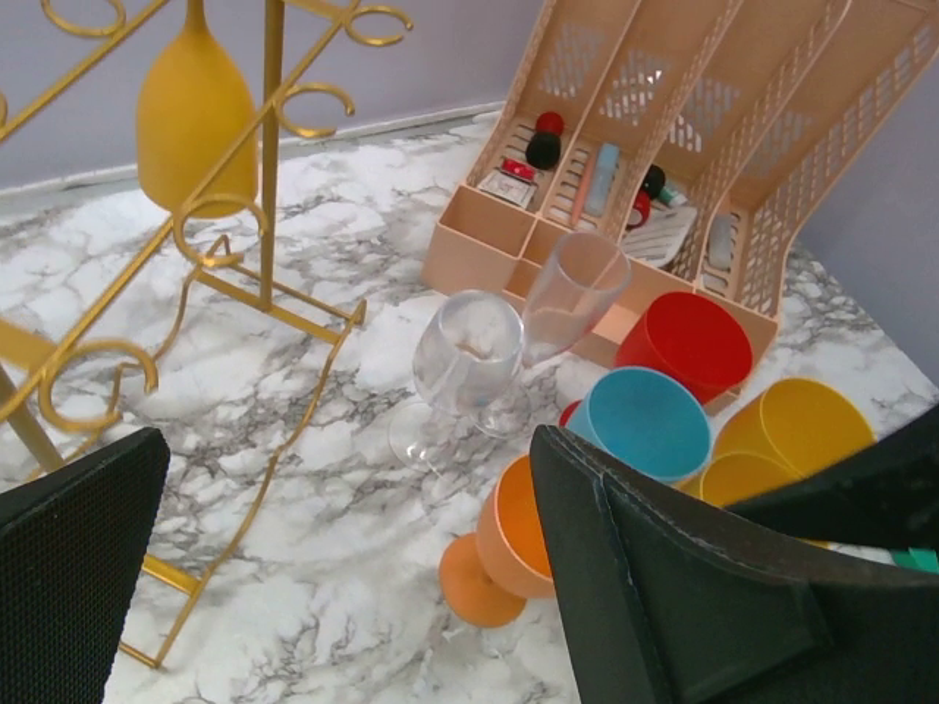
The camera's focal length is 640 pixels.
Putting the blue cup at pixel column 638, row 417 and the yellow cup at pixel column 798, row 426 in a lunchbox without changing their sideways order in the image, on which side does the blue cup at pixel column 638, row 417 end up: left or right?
Left

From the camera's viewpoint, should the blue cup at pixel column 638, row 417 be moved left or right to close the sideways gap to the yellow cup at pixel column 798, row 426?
Right

